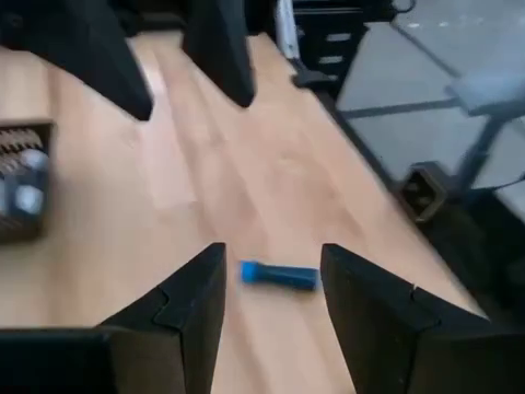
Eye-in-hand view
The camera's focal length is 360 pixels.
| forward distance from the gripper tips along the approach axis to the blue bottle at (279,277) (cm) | 15.4 |
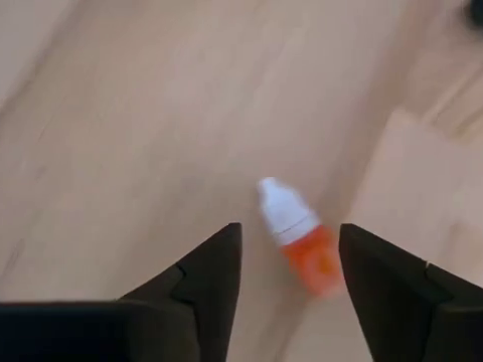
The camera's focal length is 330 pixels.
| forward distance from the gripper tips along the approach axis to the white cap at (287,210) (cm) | 2.1 |
